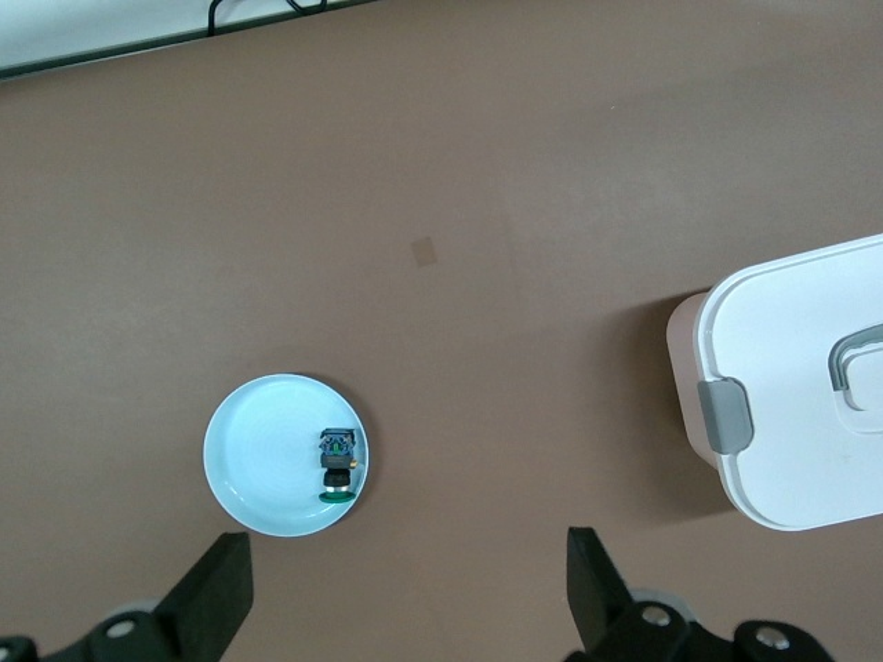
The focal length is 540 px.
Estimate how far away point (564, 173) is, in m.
0.60
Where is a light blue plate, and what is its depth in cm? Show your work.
Pixel: (262, 454)
Opposite edges: (204, 455), (367, 455)
Apparent size = 367 - 204 = 163 px
Real size ≈ 18.1 cm
Depth = focal length · real size / apparent size = 540 · 18.1 / 163 = 60.0 cm
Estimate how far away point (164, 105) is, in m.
0.59
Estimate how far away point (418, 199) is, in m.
0.60
